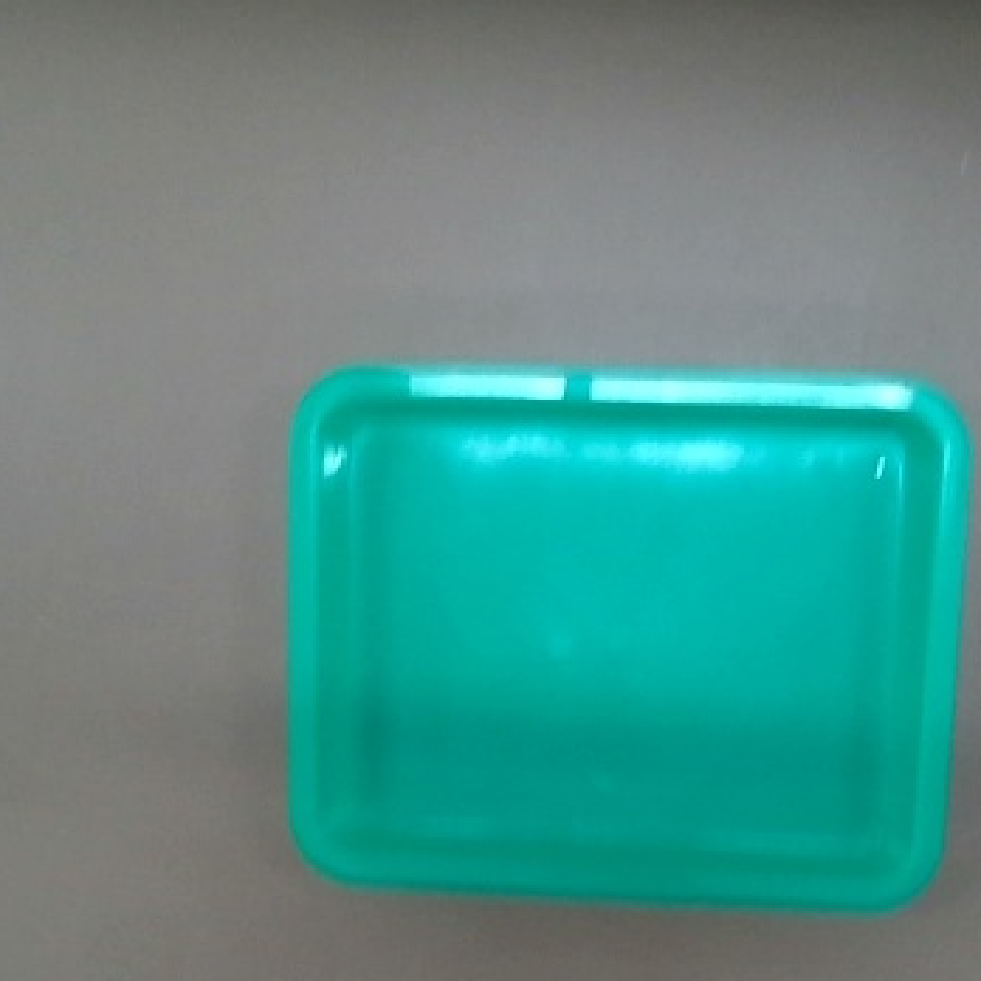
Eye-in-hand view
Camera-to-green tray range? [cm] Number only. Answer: 56.9
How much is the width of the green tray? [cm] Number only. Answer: 32.8
